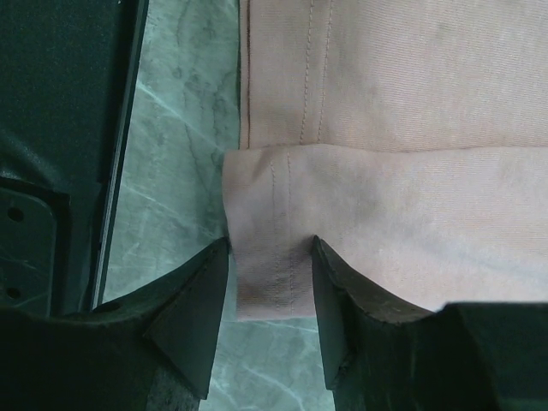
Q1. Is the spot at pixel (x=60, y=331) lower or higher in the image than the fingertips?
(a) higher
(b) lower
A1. b

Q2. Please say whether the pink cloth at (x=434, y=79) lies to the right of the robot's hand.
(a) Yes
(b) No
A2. a

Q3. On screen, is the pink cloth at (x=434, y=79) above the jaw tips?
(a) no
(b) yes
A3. b

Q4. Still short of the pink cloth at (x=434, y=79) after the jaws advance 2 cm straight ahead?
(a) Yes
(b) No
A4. a

